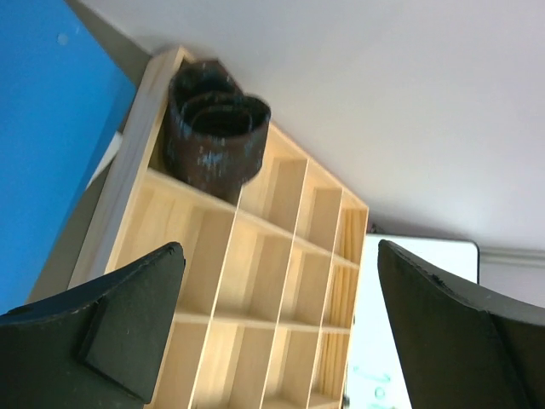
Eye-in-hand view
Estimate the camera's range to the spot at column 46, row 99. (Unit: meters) ~0.226 meters
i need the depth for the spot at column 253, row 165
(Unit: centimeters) ~30.7 centimeters
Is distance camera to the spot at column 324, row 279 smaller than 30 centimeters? No
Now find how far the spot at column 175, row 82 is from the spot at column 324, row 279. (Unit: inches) ~13.5 inches
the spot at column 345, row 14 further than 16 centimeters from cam Yes
